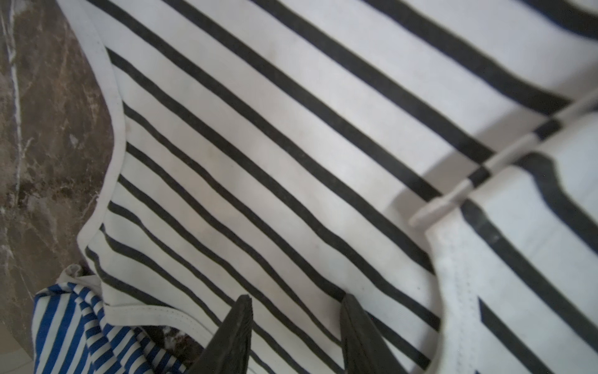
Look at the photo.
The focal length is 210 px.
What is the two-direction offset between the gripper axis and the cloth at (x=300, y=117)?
0.1 centimetres to the right, 7.4 centimetres up

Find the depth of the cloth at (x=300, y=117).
approximately 8.1 centimetres

